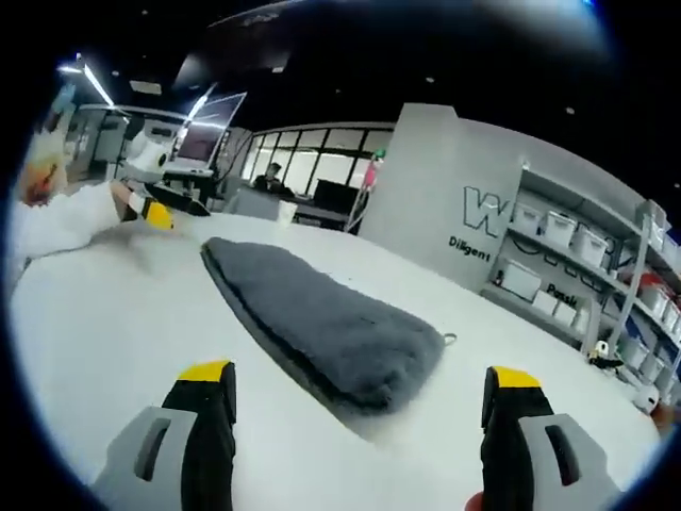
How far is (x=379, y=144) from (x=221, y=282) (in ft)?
12.84

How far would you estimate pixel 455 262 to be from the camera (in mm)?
2404

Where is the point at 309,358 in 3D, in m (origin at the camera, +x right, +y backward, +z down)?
(-0.036, -0.172, 0.075)

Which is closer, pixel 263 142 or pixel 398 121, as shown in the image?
pixel 398 121

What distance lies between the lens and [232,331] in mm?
194

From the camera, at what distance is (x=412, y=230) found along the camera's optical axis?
2.68 m

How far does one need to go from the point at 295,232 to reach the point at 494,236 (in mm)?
2230

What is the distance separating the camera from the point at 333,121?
3.98 m

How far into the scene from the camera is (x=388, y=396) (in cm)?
13.5

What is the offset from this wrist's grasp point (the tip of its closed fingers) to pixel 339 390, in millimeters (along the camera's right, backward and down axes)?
(-21, -24, 38)

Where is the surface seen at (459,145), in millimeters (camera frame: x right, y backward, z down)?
(1301, -2260, -1490)

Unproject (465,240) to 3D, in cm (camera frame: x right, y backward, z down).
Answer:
(127.6, -233.0, -30.0)

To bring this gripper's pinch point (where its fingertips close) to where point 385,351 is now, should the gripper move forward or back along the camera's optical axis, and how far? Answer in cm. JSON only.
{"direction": "forward", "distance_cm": 6.0}

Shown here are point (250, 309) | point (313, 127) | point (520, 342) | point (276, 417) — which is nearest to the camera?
point (276, 417)

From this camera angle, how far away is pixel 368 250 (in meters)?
0.91

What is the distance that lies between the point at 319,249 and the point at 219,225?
0.29 meters

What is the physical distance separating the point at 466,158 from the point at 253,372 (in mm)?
2884

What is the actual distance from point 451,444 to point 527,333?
0.59 metres

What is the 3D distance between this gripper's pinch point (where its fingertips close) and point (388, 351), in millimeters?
69

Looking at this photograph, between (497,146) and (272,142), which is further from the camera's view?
(272,142)

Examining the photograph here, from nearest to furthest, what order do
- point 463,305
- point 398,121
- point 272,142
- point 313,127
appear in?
point 463,305
point 398,121
point 313,127
point 272,142

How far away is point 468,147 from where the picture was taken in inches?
86.53

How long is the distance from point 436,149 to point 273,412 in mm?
2944

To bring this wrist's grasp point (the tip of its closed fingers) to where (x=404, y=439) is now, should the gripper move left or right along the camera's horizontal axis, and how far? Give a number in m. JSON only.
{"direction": "right", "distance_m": 0.030}

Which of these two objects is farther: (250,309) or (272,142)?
(272,142)

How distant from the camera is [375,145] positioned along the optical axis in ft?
11.55

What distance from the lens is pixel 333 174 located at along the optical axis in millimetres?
4054
